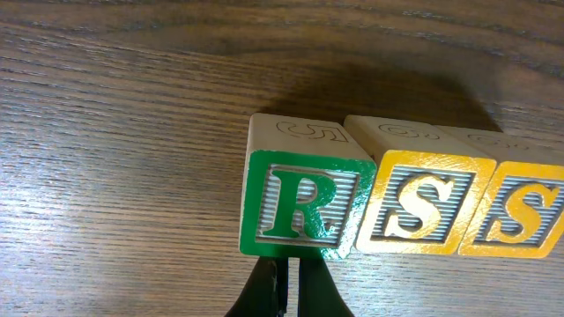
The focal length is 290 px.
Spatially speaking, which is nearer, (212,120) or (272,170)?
(272,170)

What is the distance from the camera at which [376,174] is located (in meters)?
0.070

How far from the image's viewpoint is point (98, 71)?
8.2 cm

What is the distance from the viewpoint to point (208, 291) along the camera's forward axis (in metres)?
0.120

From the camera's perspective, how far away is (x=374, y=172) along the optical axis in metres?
0.068

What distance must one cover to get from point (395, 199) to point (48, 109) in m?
0.103

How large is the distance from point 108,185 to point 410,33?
109 mm

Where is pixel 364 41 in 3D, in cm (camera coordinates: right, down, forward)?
(2.5, -3.5, 8.6)

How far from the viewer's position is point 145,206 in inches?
3.98

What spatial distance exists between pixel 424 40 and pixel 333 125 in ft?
0.125

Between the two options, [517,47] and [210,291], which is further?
[210,291]

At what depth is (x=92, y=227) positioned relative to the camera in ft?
0.336

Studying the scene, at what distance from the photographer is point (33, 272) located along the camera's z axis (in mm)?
108

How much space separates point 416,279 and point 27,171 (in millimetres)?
156

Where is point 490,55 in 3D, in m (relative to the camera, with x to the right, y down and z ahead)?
(0.067, -0.033, 0.091)

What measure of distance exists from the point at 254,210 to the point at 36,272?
0.325 ft

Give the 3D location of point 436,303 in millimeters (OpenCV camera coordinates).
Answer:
(74, 69, 136)

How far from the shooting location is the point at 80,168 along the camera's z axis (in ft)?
0.306

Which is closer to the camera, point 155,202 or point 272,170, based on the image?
point 272,170

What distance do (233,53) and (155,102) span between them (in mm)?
28

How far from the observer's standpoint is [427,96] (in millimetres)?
94

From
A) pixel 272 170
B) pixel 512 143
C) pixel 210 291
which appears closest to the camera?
pixel 272 170

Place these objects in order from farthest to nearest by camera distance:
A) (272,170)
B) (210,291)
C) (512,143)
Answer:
(210,291) > (512,143) > (272,170)
